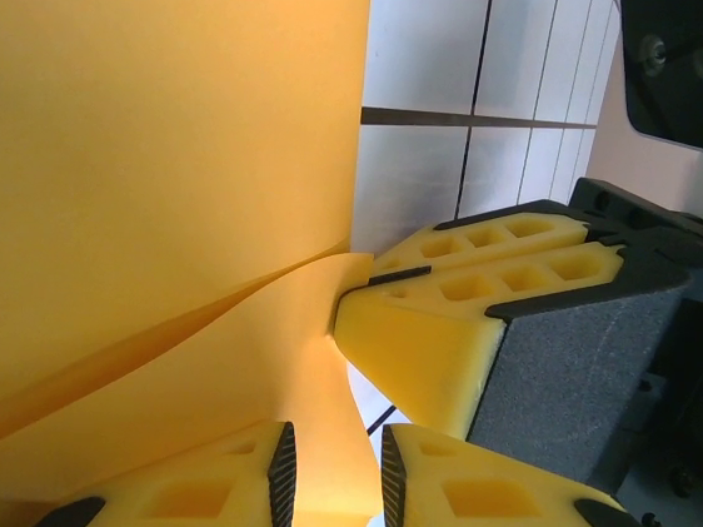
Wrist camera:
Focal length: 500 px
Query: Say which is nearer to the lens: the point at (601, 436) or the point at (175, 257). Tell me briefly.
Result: The closer one is the point at (175, 257).
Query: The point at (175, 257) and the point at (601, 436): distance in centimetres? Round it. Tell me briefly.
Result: They're about 10cm apart.
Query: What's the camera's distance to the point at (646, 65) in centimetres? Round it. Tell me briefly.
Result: Approximately 13cm.
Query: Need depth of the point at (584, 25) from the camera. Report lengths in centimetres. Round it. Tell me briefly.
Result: Approximately 33cm.
